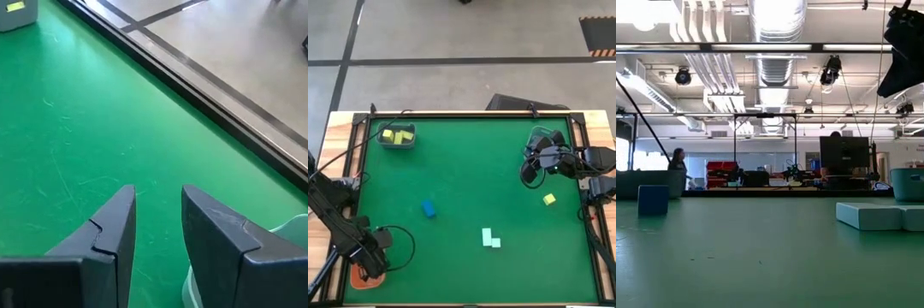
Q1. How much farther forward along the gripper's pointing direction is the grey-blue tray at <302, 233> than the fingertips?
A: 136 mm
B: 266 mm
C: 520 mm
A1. A

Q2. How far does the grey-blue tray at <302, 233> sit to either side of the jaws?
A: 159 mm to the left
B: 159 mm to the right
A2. B

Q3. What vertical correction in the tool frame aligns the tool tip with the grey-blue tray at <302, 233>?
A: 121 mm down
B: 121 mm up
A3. A

